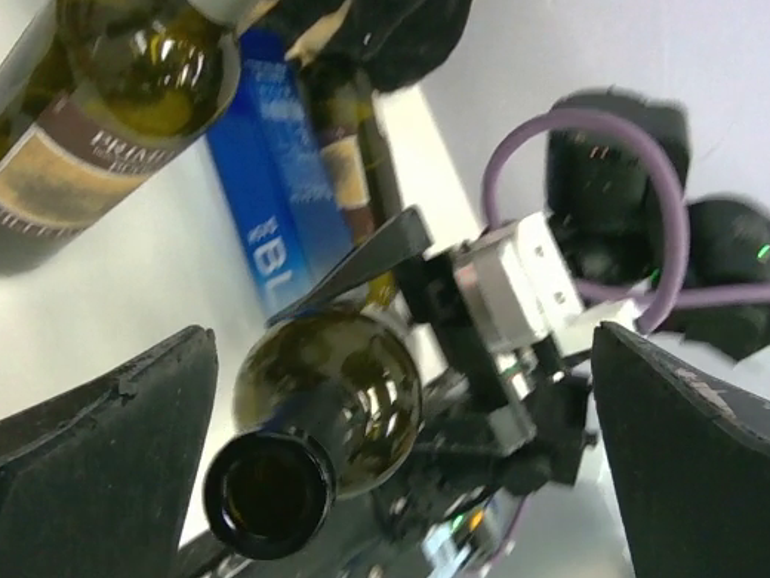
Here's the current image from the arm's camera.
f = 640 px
Should the end effector go left or right so it's aligned with the label seen at (71,168)?
Answer: left
Please report the distance between the fingertips and the green wine bottle seen at (111,88). Give it in cm.
Answer: 15.5
Distance from the jaw tips to the label seen at (71,168) along the approach axis (cm)?
Answer: 11.2
